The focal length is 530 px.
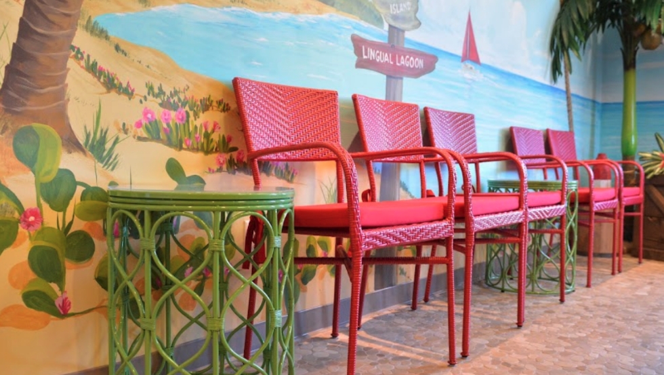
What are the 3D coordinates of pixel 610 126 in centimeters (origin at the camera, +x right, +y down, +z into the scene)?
(254, -56, 483)

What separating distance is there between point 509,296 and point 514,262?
351mm

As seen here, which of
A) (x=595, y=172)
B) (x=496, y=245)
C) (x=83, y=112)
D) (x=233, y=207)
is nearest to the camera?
(x=233, y=207)

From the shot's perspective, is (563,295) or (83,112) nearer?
(83,112)

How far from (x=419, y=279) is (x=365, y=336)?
1.64 ft

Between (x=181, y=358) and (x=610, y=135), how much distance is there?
4.47 metres

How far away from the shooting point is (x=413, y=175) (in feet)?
8.50

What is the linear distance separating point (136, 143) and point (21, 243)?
1.32ft

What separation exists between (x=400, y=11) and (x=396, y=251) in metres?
1.13

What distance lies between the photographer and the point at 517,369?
1711mm

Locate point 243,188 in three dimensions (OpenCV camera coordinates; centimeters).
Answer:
(-23, 0, 140)

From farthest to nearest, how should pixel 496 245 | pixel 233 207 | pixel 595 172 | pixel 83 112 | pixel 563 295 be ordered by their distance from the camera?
1. pixel 595 172
2. pixel 496 245
3. pixel 563 295
4. pixel 83 112
5. pixel 233 207

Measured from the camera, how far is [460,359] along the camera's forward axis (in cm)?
180

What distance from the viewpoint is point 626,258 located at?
13.1ft

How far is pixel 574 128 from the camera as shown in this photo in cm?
438

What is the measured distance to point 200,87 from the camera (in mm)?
1698

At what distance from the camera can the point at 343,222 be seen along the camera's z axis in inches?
55.9

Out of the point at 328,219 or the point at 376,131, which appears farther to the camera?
the point at 376,131

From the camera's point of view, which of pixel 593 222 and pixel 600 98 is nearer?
pixel 593 222

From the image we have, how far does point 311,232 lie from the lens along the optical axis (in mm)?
1528

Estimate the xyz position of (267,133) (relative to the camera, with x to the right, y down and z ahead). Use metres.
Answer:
(-0.22, -0.18, 1.79)

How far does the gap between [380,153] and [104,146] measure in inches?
31.1

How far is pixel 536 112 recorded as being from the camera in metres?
3.79
